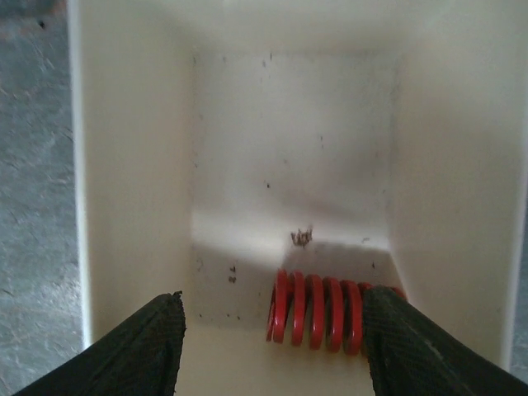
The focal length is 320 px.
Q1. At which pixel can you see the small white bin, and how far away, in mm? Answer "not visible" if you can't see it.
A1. (133,166), 105 millimeters

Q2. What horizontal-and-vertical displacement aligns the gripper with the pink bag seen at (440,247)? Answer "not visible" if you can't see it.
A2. not visible

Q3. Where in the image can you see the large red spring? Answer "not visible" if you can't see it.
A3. (318,309)

